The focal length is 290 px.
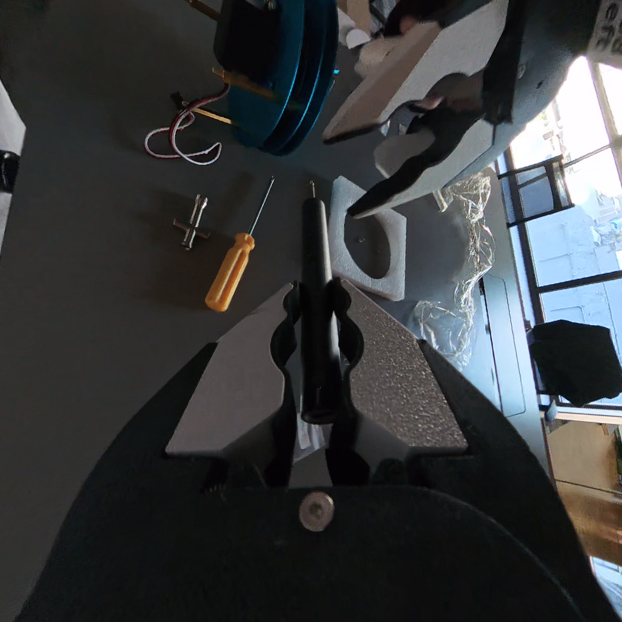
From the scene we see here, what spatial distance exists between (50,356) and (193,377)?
14.8 centimetres

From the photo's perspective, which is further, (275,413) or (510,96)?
(510,96)

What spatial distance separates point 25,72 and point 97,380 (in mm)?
200

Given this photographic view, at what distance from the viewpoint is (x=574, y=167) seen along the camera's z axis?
285.2cm

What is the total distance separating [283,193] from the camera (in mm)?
293

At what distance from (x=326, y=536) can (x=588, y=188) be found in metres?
4.036

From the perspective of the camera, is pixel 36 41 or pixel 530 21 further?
pixel 36 41

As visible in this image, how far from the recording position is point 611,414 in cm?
233.2

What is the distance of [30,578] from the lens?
155mm

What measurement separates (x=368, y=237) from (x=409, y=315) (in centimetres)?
11.4

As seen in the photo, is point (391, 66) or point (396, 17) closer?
point (391, 66)

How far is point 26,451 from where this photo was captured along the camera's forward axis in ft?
0.533

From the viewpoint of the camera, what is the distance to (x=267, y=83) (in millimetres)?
215

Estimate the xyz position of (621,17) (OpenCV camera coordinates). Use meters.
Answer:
(0.151, -0.143, 0.135)

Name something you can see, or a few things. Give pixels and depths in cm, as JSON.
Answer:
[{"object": "metal cross wrench", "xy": [193, 224], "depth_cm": 22.7}, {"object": "dark table", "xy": [87, 299], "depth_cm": 18.9}, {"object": "black screwdriver", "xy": [314, 246], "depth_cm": 16.4}, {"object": "white foam square", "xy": [396, 273], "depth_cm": 35.4}, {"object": "blue assembly", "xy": [294, 92], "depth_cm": 21.4}, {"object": "yellow screwdriver", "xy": [230, 273], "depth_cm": 23.2}]

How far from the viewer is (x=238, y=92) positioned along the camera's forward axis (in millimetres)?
254

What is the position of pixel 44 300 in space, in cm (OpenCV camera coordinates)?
(-15.6, -0.6, 17.7)

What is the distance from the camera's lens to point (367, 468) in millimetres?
245
